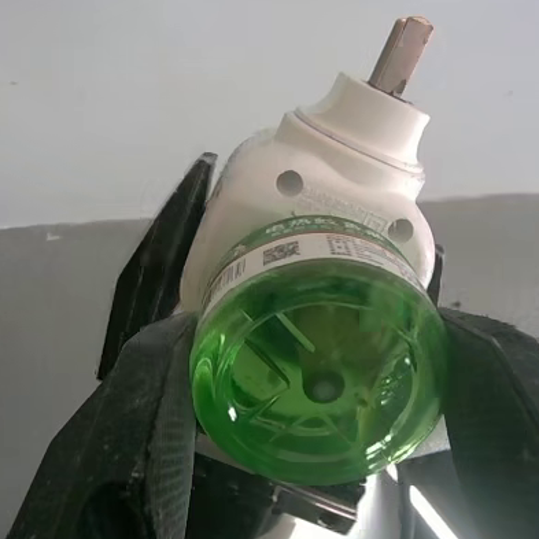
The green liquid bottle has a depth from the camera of four inches.
